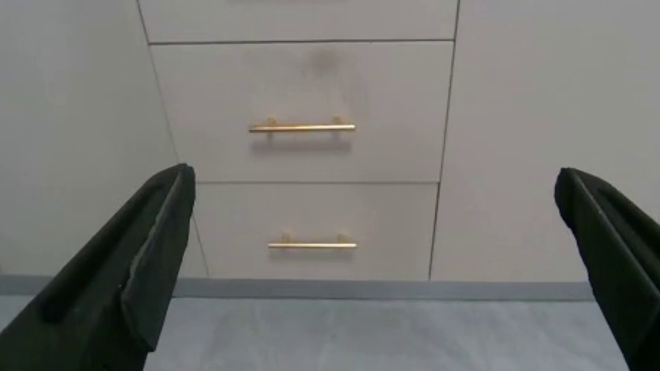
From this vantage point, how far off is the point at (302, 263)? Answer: 83.7 centimeters
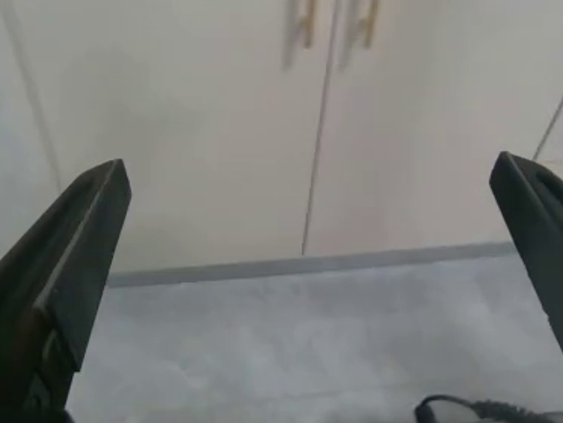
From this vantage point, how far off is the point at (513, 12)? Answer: 67.0 centimeters
